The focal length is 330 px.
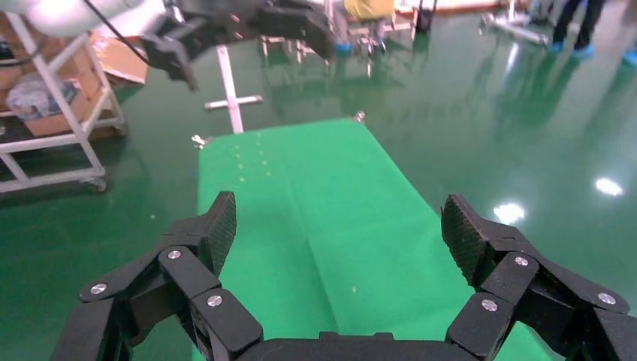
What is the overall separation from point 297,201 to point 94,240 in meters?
1.53

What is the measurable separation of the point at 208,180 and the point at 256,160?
177 millimetres

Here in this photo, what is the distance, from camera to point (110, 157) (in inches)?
99.24

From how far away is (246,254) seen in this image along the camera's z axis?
83.1cm

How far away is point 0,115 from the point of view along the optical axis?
194.6 cm

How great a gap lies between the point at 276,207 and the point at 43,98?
181.1 centimetres

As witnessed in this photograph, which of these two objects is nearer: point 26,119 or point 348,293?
point 348,293

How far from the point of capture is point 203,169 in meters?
1.15

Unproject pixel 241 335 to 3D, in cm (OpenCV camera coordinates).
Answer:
(-1.8, 3.4, 7.3)

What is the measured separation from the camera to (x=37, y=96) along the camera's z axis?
1.84 metres

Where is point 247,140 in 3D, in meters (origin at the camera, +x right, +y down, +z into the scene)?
(-0.284, -0.171, 1.275)

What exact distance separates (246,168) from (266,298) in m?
0.52

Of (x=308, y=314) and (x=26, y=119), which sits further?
(x=26, y=119)

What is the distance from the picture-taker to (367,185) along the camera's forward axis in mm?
983

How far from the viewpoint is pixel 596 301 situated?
0.279ft

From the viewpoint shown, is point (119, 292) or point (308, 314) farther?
point (308, 314)

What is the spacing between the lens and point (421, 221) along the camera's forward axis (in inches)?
33.47

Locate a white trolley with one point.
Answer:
(64, 141)
